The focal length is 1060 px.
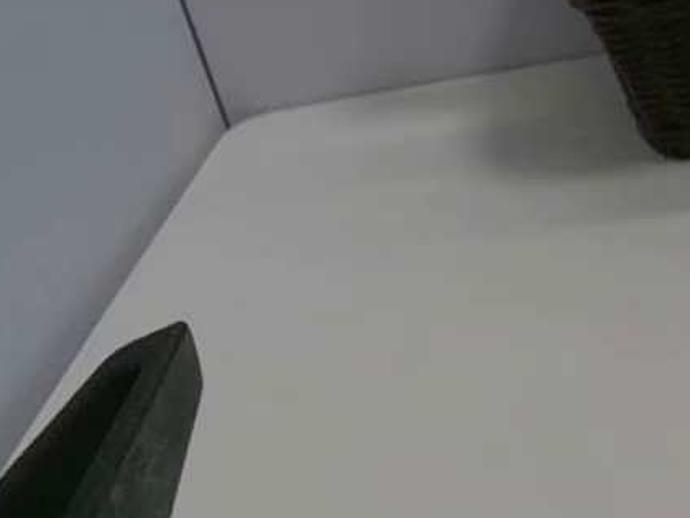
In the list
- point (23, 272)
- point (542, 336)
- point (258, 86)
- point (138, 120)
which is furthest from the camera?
point (258, 86)

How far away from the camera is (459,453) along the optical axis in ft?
1.151

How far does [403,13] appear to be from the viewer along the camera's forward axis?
648 millimetres

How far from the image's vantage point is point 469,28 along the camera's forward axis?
64.3 centimetres

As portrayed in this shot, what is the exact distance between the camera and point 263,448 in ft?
1.264

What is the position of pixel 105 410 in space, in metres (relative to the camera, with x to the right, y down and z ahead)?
(-0.023, 0.015, 0.109)

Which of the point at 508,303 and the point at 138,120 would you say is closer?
the point at 508,303

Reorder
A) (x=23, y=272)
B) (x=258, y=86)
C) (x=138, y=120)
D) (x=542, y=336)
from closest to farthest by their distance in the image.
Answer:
(x=542, y=336) → (x=23, y=272) → (x=138, y=120) → (x=258, y=86)

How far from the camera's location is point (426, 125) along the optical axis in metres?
0.610

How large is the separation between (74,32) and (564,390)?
12.38 inches

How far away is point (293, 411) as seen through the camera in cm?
40.1

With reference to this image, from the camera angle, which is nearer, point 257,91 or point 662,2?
point 662,2

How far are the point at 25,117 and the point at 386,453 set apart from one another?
0.777 feet

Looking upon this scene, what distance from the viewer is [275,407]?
40.7 centimetres

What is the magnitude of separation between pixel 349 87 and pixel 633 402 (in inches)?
14.96

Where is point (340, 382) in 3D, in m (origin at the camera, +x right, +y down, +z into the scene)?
(0.000, 0.047, 0.408)

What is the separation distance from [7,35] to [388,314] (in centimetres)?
20.5

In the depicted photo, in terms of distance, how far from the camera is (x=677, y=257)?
0.416 meters

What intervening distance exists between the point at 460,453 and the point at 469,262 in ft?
0.421

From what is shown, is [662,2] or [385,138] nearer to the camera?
[662,2]

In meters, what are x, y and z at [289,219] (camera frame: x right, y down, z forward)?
(-0.025, -0.019, 0.549)

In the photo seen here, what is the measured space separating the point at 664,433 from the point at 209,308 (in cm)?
23.1

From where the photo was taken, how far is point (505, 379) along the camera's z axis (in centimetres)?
37.9
